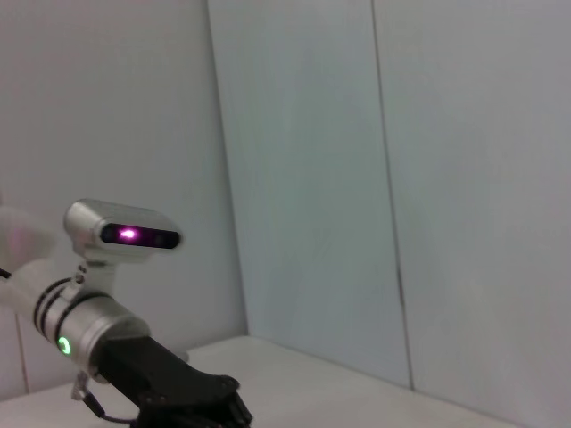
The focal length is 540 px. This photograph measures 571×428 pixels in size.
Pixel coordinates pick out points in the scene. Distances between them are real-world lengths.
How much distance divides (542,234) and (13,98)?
0.728m

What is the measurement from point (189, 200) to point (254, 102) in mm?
215

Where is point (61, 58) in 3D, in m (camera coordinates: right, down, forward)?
(-0.354, -0.241, 0.838)

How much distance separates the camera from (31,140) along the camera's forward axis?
32.17 inches

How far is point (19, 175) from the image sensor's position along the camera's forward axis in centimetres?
80.9

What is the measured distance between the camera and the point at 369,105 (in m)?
0.699

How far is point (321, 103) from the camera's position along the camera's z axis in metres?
0.776

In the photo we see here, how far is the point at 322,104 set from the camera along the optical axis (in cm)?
77.5

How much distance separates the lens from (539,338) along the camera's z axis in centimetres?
54.9

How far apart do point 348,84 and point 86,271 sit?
41.8cm

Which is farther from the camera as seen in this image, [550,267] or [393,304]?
[393,304]

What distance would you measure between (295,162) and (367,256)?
0.652ft

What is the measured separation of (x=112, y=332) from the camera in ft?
1.531

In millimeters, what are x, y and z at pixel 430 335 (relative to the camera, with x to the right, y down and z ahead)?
(170, 148, 666)

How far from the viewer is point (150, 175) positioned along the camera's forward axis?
0.935 meters

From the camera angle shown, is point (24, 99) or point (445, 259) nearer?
point (445, 259)

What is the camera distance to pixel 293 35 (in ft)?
2.649

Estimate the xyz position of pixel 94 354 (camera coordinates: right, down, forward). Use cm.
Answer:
(-16.6, 11.7, 45.7)

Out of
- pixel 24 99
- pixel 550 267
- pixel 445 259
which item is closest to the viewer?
pixel 550 267

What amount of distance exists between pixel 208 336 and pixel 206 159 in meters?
0.329

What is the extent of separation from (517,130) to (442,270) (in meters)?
0.185

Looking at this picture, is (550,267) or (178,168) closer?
(550,267)

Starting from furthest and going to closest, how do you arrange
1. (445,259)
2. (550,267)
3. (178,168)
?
(178,168) > (445,259) > (550,267)
